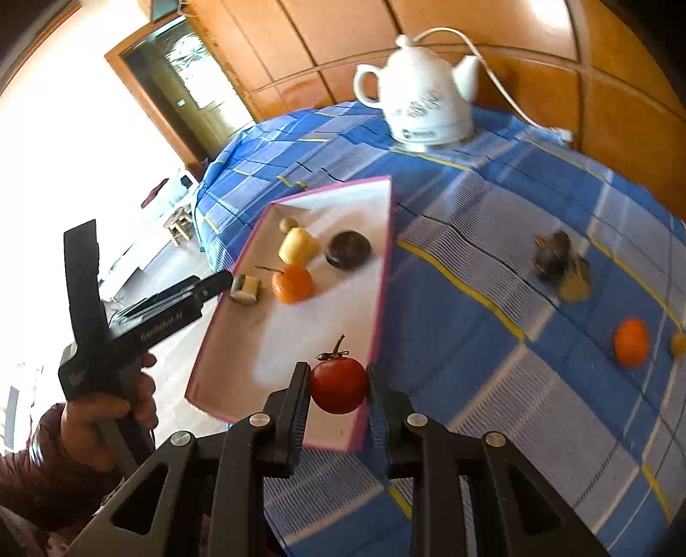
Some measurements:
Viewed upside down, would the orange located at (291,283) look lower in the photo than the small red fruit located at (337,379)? Yes.
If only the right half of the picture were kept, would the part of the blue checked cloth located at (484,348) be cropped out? No.
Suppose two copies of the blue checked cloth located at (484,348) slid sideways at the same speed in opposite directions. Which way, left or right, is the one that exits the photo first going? Right.
